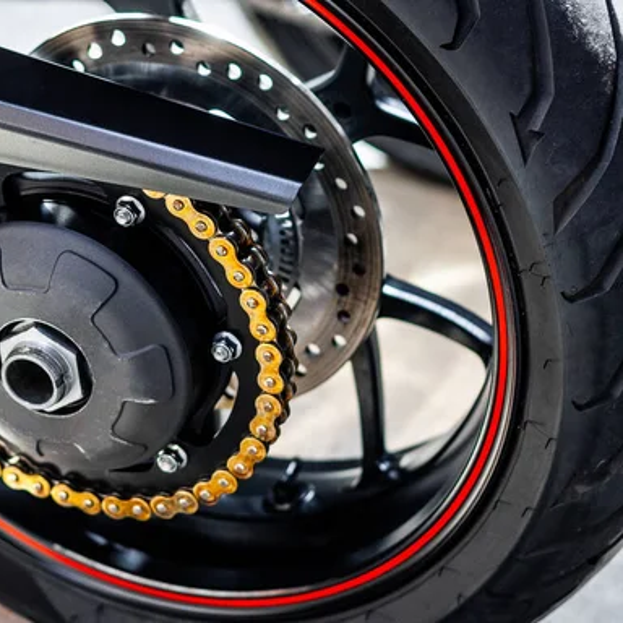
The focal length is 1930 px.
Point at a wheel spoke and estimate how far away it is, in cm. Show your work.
Location: (372, 411)
Endpoints: (367, 338), (377, 481)
Apparent size = sqrt((377 - 367)^2 + (481 - 338)^2) = 143 px
True size: about 9.1 cm
Distance = focal length * true size / apparent size = 1930 * 9.1 / 143 = 122.8 cm
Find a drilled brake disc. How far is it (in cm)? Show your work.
Location: (271, 107)
Endpoints: (145, 17), (375, 318)
Apparent size = sqrt((375 - 145)^2 + (318 - 17)^2) = 379 px
True size: about 21.9 cm
Distance = focal length * true size / apparent size = 1930 * 21.9 / 379 = 111.5 cm
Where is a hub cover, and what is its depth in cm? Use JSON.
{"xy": [62, 346], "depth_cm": 103.9}
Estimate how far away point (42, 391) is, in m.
1.056
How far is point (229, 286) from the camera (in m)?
1.036
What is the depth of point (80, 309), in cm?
102.7
